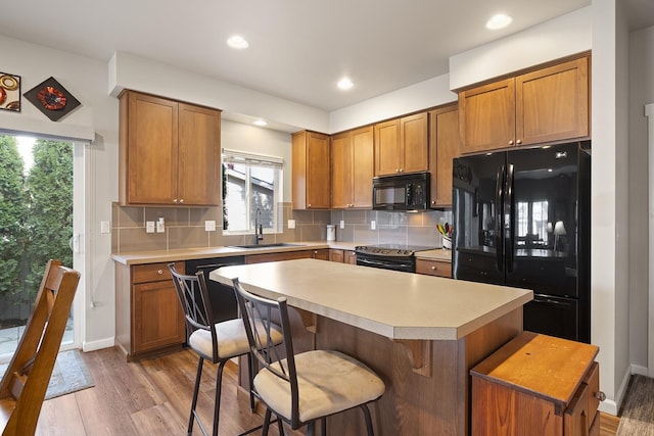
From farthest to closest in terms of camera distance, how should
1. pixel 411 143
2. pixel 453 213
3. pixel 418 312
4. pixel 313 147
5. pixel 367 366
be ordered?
pixel 313 147 > pixel 411 143 > pixel 453 213 > pixel 367 366 > pixel 418 312

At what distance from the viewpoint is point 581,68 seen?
2.43 metres

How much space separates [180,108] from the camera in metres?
3.41

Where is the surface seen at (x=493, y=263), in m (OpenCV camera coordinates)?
(1.27, 0.35, 2.64)

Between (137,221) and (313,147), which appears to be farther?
(313,147)

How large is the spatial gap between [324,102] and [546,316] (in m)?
3.34

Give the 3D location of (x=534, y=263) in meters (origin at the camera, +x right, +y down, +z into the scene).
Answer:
(1.47, 0.32, 2.44)

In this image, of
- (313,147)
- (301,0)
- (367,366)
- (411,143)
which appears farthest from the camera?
(313,147)

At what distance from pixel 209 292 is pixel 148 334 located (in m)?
0.61

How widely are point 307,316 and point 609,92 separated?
2341 mm

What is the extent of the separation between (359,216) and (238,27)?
284 centimetres

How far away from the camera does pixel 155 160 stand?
326cm

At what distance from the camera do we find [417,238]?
412 centimetres

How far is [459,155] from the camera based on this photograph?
3150 mm

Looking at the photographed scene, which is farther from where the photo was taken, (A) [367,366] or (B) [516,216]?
(B) [516,216]

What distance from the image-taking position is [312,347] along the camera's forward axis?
185cm

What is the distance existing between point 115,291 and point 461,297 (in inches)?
125

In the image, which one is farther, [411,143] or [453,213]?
[411,143]

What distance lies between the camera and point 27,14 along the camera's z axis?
2465mm

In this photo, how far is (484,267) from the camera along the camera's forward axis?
270cm

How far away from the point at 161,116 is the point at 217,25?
113cm

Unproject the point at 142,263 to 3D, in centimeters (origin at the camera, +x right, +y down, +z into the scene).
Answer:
(-156, 39, 291)

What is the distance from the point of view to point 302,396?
48.4 inches
